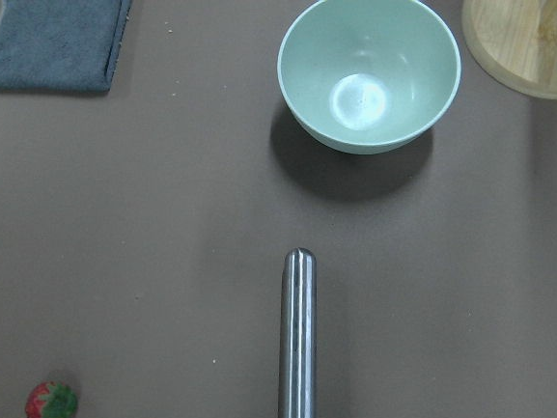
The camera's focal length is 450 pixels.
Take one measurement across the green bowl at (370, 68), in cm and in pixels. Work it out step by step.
Actual span ≈ 13.2 cm
Edges: (278, 77), (459, 77)
Span in pixels = 459 - 278 = 181 px
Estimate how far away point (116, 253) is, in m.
0.366
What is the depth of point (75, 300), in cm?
35.8
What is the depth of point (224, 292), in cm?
35.1
